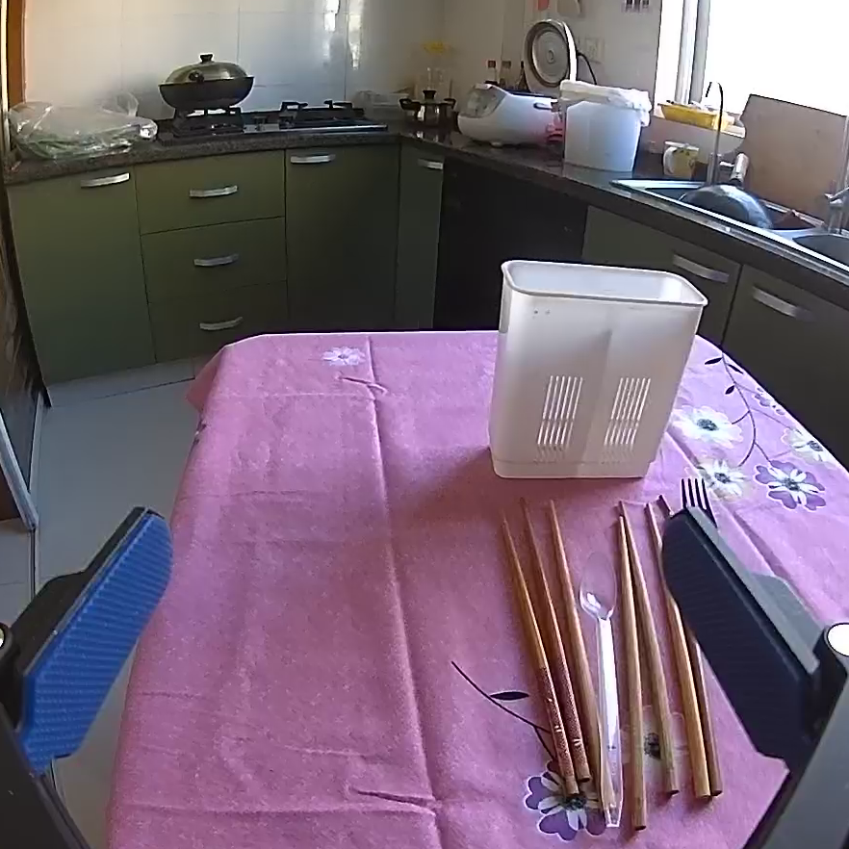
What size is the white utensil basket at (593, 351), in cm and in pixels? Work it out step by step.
Actual size ≈ 16.4 cm
Opposite edges: (588, 477), (605, 267)
Size in the image = √((605 − 588)² + (477 − 267)²) = 211 px
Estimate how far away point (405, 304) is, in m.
2.116
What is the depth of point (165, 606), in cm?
31.7
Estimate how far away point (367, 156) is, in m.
1.872
